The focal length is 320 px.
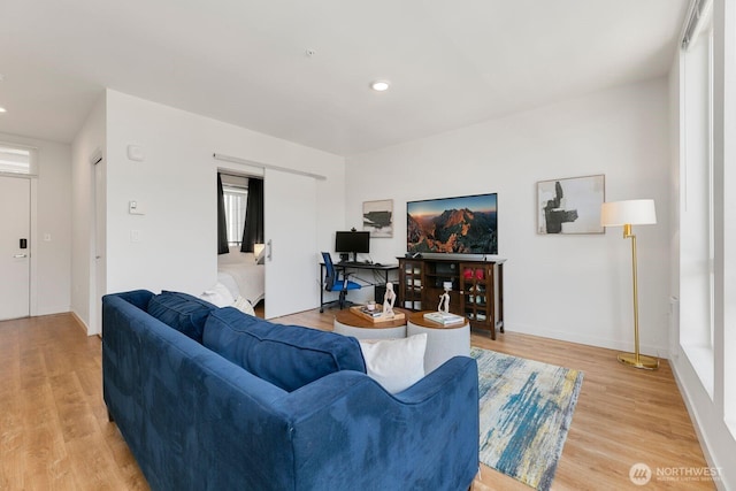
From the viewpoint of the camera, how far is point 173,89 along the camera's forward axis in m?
3.09

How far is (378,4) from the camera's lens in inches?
78.8

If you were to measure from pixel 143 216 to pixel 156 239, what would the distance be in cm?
27

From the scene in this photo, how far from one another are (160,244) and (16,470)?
2.22m

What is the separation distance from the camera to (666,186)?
2.92 meters

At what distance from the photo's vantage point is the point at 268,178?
452 centimetres

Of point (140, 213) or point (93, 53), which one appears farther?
point (140, 213)

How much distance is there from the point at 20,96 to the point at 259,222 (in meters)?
3.51

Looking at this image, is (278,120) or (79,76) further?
(278,120)

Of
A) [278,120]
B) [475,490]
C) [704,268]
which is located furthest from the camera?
[278,120]

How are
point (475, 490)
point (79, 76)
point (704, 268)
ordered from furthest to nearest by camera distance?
1. point (79, 76)
2. point (704, 268)
3. point (475, 490)

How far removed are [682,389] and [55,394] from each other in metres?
4.43

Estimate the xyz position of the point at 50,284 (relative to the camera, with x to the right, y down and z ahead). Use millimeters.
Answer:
(-4657, 573, 4734)

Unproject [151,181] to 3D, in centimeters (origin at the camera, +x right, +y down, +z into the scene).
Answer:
(-227, -67, 338)

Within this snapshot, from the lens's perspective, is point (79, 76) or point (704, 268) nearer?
point (704, 268)

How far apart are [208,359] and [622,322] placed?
367 cm

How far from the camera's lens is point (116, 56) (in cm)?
254

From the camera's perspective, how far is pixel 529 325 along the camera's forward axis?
370 cm

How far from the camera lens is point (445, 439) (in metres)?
1.12

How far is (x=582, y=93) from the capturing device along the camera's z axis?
10.7 feet

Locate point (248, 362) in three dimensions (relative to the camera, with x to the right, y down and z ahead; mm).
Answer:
(-388, 382, 1054)

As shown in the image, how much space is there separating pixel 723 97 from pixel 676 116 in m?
1.35

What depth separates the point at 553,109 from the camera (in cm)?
350
